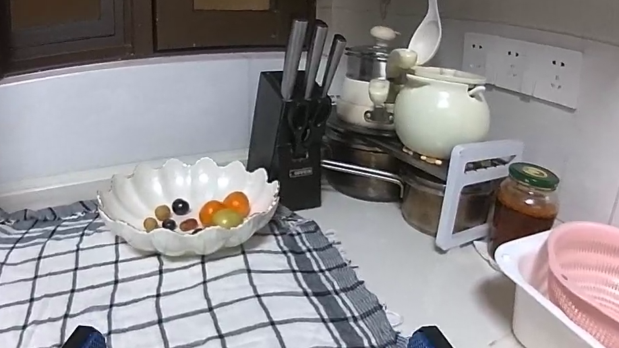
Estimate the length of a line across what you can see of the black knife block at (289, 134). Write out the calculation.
Real size ≈ 19.8 cm
Opposite edges: (281, 202), (295, 86)
Size in the image = √((295 - 281)² + (202 - 86)²) = 117 px
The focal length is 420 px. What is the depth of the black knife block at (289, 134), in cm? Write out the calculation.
Distance = focal length · real size / size in the image = 420 · 19.8 / 117 = 71.1 cm
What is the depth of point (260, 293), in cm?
51.5
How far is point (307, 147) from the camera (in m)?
0.695
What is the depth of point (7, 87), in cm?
62.4
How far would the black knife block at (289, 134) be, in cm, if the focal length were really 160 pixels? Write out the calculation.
Distance = focal length · real size / size in the image = 160 · 19.8 / 117 = 27.1 cm
